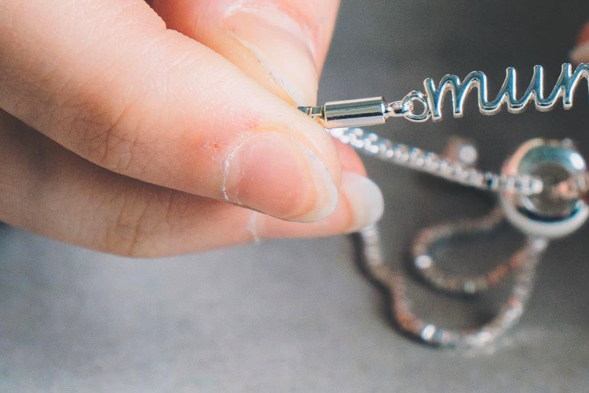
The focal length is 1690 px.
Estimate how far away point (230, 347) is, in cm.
22.1
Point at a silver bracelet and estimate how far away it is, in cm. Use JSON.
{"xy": [516, 185], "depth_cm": 23.2}
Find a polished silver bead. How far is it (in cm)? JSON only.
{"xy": [550, 200], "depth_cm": 23.3}
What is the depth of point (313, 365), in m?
0.221
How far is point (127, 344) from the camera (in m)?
0.221
